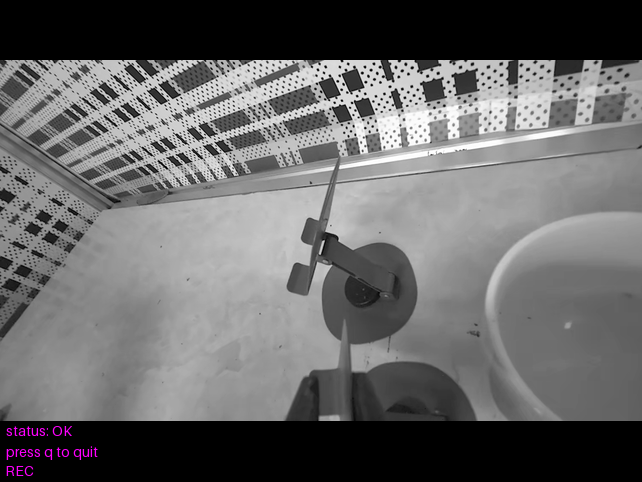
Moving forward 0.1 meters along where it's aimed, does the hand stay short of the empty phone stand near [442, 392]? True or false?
false

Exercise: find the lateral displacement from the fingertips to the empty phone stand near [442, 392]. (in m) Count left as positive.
-0.069

